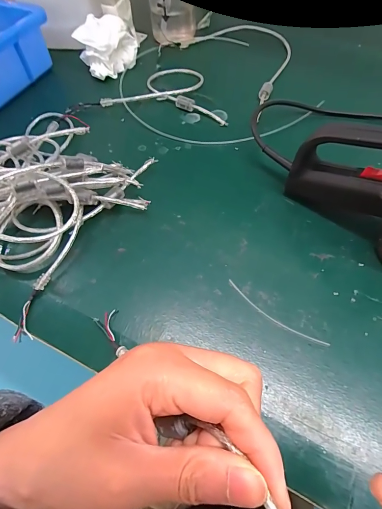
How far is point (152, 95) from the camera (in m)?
0.459
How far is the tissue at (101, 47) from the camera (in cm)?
48.2
